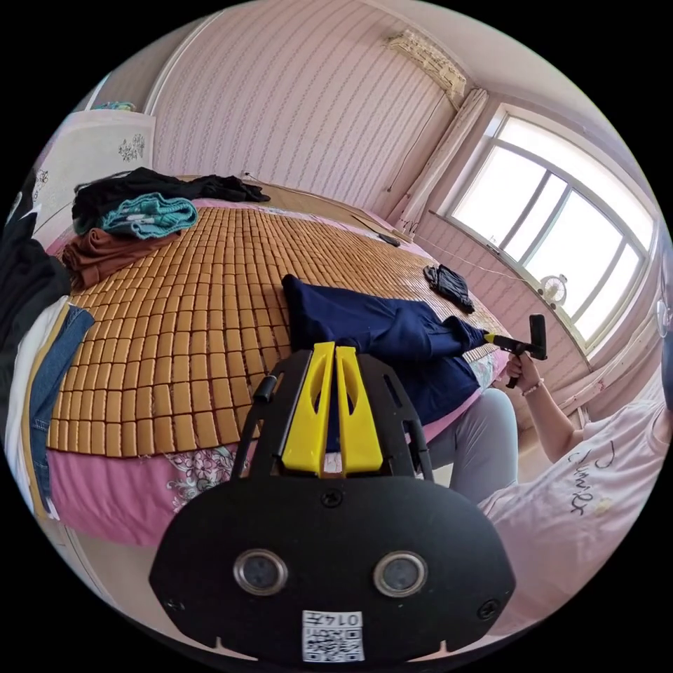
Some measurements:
Query: How far off is the bamboo mat at (181, 337) from whoever took this picture in cm? Reply in plain English.
Result: It's roughly 26.0 cm from the lens.
Query: Which is the more distant of pixel (403, 299) and pixel (346, 234)? Reply in plain English.
Result: Pixel (346, 234) is farther.
Query: I wonder if pixel (426, 317) is further away from the camera than pixel (371, 428). True or false?
Result: true
Query: Tell me the distance from the viewpoint to pixel (453, 451). Answer in cm. Reply in plain English.
Result: Roughly 59.6 cm from the viewpoint.
Query: depth of pixel (193, 467)
Answer in cm. Reply in plain English.
Result: I'd say 16.9 cm.
Query: What is the distance between the camera and pixel (350, 310) in cm? Reply in plain English.
Result: That's 46.8 cm.
